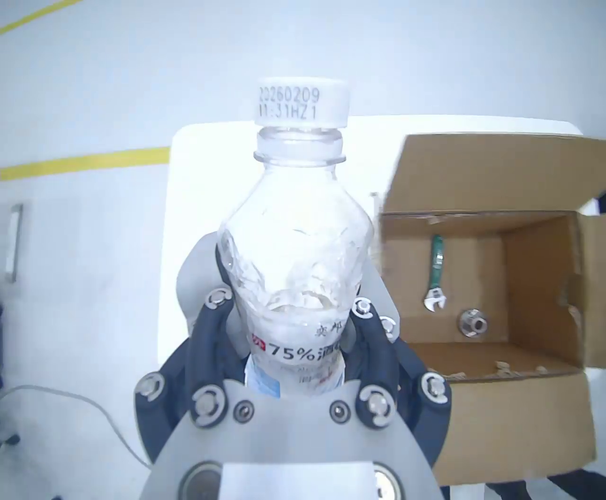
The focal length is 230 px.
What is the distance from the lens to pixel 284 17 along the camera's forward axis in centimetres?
121.3

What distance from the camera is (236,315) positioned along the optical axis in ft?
0.298

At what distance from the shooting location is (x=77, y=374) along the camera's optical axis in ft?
3.602

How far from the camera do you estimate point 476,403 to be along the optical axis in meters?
0.282

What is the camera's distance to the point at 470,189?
27.4 centimetres

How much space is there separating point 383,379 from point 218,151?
57.6 centimetres

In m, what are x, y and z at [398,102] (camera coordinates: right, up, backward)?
(0.528, 0.767, -1.121)

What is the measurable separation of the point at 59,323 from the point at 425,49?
8.136ft

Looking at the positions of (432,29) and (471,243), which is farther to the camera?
(432,29)

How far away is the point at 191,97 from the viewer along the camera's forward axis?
1.210 meters

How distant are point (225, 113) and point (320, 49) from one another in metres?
0.625

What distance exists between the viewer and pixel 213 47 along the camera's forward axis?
1.230 m

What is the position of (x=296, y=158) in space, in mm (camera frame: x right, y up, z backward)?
(1, 32, -77)

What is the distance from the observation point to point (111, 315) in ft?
3.674

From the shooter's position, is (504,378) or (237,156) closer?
(504,378)

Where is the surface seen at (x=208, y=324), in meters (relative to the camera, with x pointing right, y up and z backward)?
(-0.031, -0.026, -0.081)

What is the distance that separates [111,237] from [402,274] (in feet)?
4.582

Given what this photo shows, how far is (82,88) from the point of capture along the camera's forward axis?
50.37 inches

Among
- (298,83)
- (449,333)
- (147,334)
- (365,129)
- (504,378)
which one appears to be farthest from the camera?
(147,334)

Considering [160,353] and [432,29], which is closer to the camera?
[160,353]

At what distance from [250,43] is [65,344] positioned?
194.4 centimetres

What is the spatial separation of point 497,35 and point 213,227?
1.885m

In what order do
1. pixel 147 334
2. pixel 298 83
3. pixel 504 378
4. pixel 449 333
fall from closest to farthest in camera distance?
pixel 298 83 < pixel 504 378 < pixel 449 333 < pixel 147 334
